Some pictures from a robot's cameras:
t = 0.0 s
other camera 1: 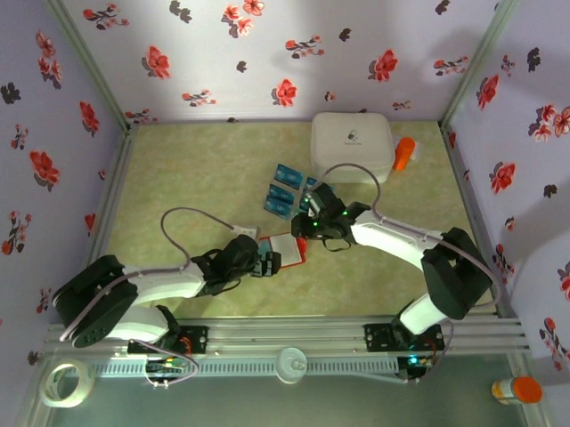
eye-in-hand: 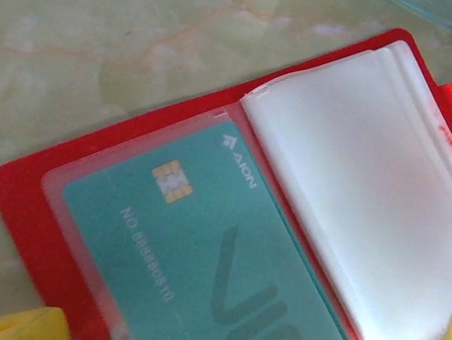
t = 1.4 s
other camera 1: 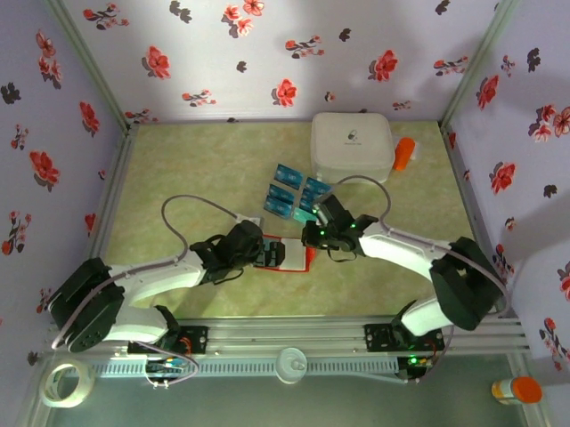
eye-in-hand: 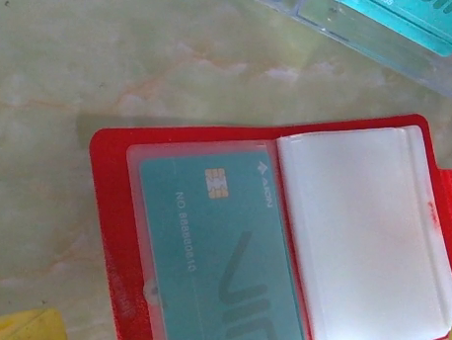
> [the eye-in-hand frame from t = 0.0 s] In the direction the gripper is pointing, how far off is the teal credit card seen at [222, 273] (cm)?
~1.6 cm.
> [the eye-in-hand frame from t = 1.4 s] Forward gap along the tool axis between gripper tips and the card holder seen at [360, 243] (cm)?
~6.4 cm.
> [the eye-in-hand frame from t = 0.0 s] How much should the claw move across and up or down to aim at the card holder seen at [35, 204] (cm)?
5.9 cm left, then 1.8 cm up.
